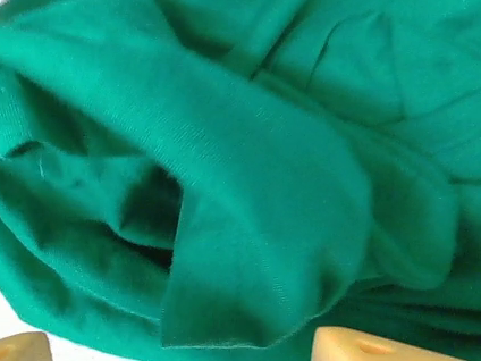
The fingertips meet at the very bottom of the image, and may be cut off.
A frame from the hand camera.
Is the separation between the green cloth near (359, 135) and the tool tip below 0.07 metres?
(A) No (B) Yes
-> (A) No
